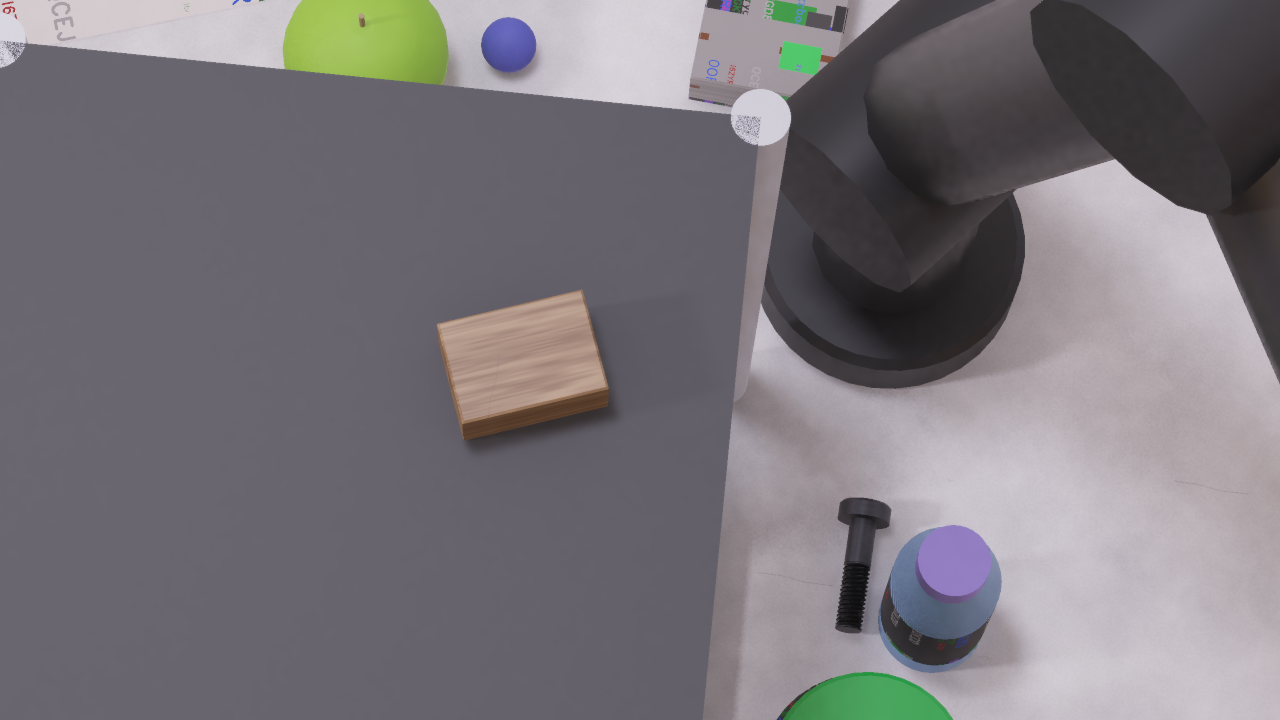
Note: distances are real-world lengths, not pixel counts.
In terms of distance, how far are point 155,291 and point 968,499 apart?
0.46 meters

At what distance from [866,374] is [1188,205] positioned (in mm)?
451

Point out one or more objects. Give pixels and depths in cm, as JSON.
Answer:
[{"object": "bolt", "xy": [858, 557], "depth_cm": 171.0}, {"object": "block", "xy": [523, 365], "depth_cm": 138.2}]

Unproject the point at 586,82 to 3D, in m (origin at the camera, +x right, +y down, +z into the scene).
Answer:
(-0.024, -0.126, 1.791)

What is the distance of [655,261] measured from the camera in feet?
4.65

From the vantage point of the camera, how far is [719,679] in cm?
171.1

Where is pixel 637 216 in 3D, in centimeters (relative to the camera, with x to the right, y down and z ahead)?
(-0.1, -5.2, 142.3)

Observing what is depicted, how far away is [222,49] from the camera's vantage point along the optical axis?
1.79 meters

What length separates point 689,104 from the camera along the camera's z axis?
178.9cm

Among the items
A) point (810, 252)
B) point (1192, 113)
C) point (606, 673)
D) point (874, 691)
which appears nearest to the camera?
point (1192, 113)

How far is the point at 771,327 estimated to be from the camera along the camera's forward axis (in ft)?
5.77

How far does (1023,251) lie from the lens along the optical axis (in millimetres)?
1738

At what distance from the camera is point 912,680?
5.618 ft

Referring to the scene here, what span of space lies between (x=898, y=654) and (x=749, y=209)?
341 mm

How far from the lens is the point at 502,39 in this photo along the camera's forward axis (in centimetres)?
177.0

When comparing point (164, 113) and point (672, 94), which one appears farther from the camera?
point (672, 94)

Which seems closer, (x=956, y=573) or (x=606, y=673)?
(x=606, y=673)

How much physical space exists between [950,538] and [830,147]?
0.18 metres
